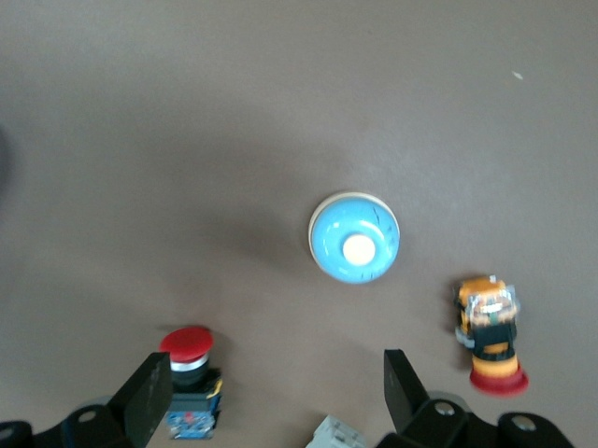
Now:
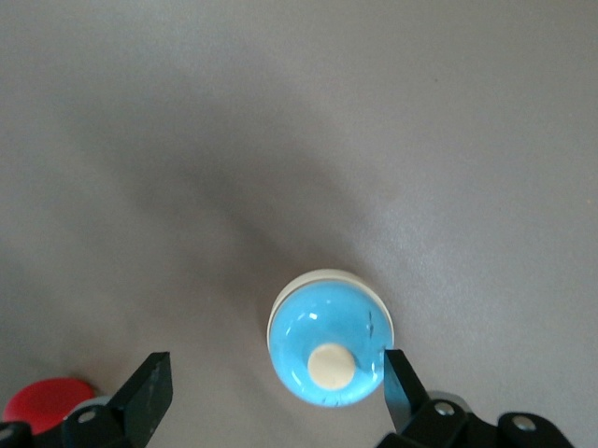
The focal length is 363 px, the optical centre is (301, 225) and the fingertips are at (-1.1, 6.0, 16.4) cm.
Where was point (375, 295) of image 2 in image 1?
[375, 198]
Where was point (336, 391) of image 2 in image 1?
[368, 264]
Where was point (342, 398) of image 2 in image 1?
[373, 268]
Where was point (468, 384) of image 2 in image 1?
[461, 241]
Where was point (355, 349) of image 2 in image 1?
[371, 234]
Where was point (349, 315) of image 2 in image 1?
[361, 214]
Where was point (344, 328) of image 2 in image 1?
[360, 224]
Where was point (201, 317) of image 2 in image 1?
[262, 257]
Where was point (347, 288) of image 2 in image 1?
[354, 199]
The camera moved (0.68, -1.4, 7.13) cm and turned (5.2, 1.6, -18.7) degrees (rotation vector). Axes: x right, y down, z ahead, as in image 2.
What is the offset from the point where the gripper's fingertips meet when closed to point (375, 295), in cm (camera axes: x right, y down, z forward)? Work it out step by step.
Same point in image 1: (375, 198)
Lens distortion: small
Corrected for the turn = (375, 198) rotated by (-5.2, -1.6, 18.7) degrees = (364, 254)
Disparity in y = 254 - 295 = -41 px
Pixels from centre = 254 - 225 = 29 px
Depth = (focal length * move down - pixels from centre * move ahead) / disparity = (363 * (-1.4) - 29 * 7.13) / (-41) = (-508.2 - 206.77) / (-41) = -714.97 / (-41) = 17.4 cm
Right of the camera = (x - centre x) * depth / focal length = (375 - 301) * 17.4 / 363 = 3.5 cm
Down from the camera = (y - centre y) * depth / focal length = (295 - 225) * 17.4 / 363 = 3.4 cm
Offset = (right, down, depth) - fingertips = (3.5, 3.4, 17.4) - (-1.1, 6.0, 16.4) = (4.6, -2.6, 1.0) cm
Would the fingertips close on that exact spot? no
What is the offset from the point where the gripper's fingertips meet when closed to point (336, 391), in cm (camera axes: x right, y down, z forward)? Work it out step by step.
Same point in image 1: (368, 264)
Lens distortion: small
Corrected for the turn = (368, 264) rotated by (-5.2, -1.6, 18.7) degrees = (337, 315)
Disparity in y = 315 - 391 = -76 px
Pixels from centre = 315 - 225 = 90 px
Depth = (focal length * move down - pixels from centre * move ahead) / disparity = (363 * (-1.4) - 90 * 7.13) / (-76) = (-508.2 - 641.7) / (-76) = -1149.9 / (-76) = 15.1 cm
Right of the camera = (x - centre x) * depth / focal length = (336 - 301) * 15.1 / 363 = 1.5 cm
Down from the camera = (y - centre y) * depth / focal length = (391 - 225) * 15.1 / 363 = 6.9 cm
Offset = (right, down, depth) - fingertips = (1.5, 6.9, 15.1) - (-1.1, 6.0, 16.4) = (2.6, 0.9, -1.3) cm
Would the fingertips close on that exact spot? maybe
